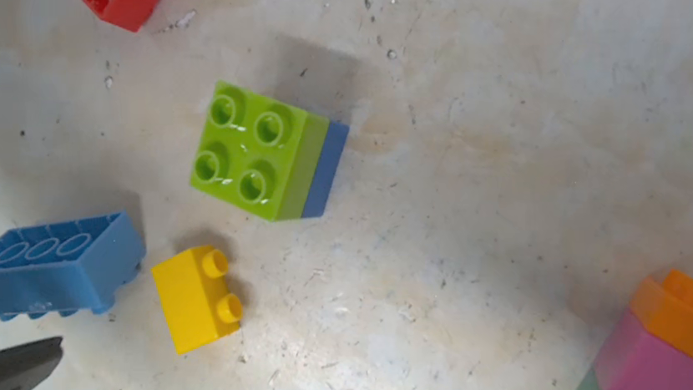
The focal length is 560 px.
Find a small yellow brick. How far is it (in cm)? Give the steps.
Position in the image: (202, 308)
Edges: (163, 309), (228, 288)
Span in pixels = sqrt((228 - 163)^2 + (309 - 288)^2) = 68 px
Actual span ≈ 2.4 cm
Distance from the camera = focal length * actual span / span in pixels = 560 * 2.4 / 68 = 19.8 cm
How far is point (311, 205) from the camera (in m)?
0.181
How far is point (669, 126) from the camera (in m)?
0.154
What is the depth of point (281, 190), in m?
0.160
